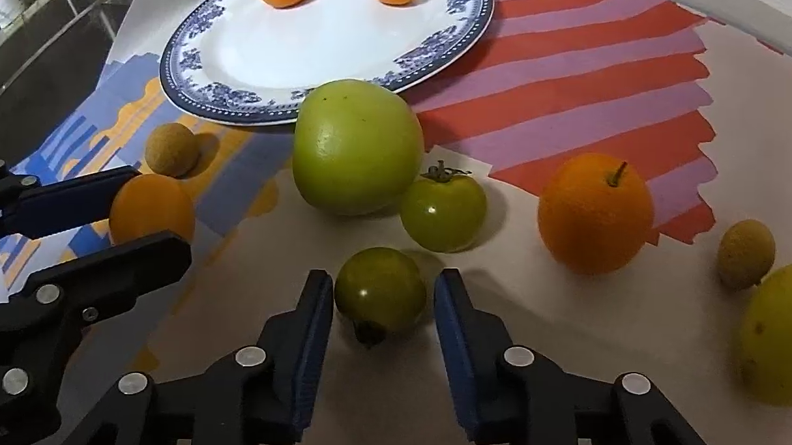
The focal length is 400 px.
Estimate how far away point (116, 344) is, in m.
0.13
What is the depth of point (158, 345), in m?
0.13
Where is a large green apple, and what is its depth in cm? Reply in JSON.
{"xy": [356, 148], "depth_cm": 12.5}
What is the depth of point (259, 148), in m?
0.18
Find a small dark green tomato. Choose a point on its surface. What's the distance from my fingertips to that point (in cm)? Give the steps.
Where the fingertips would meet: at (386, 283), depth ≈ 12.9 cm
Small dark green tomato: at (381, 295), depth ≈ 11.2 cm
Forward = object depth - fingertip depth = 11.2 - 12.9 = -1.7 cm
Right of the fingertips ≈ -0.2 cm
Down from the fingertips ≈ -0.1 cm
Total distance = √(forward² + right² + down²) = √((-1.7)² + (-0.2)² + (-0.1)²) = 1.7 cm
